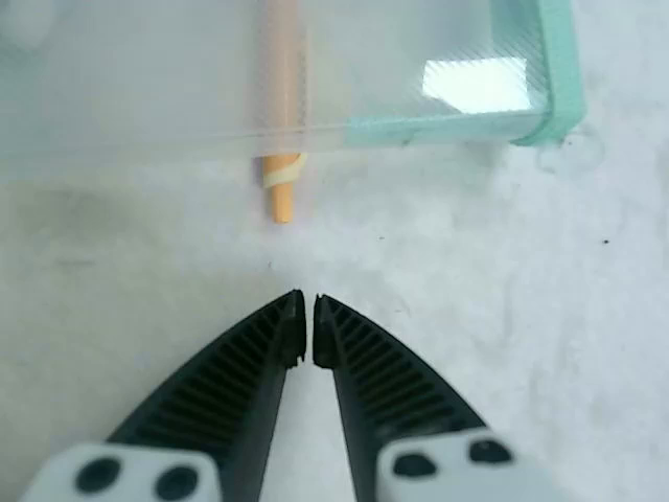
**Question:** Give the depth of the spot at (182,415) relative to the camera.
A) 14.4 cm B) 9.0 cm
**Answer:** B) 9.0 cm

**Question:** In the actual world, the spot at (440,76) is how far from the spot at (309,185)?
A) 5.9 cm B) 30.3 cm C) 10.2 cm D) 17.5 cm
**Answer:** A) 5.9 cm

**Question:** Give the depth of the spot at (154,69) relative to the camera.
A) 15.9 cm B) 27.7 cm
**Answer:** A) 15.9 cm

